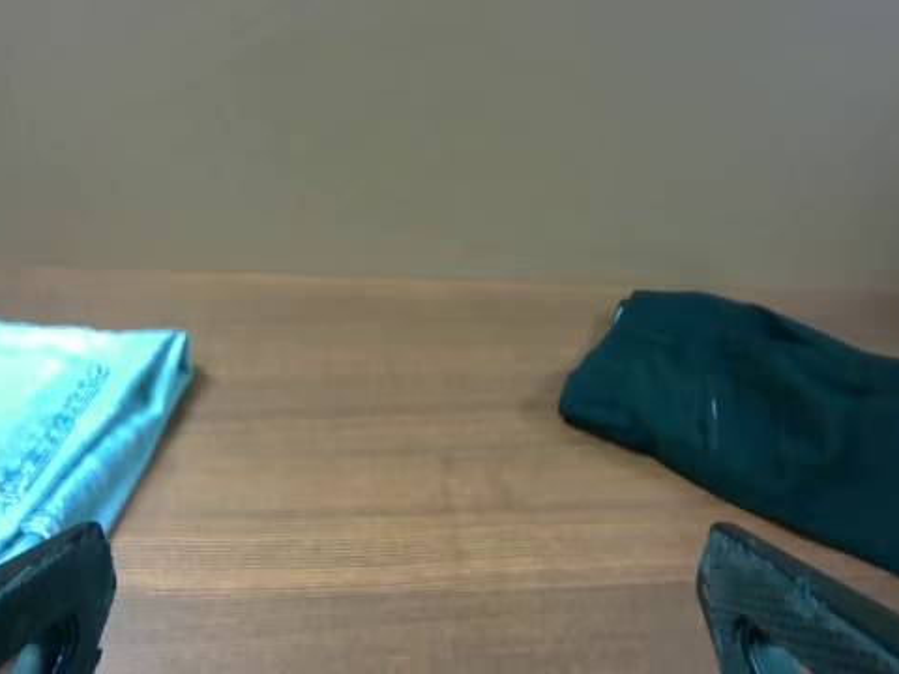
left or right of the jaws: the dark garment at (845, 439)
right
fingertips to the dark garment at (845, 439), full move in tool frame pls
0.268 m right, then 0.147 m down, then 0.236 m forward
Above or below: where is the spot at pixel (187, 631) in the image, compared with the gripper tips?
below
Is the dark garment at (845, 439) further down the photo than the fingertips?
no
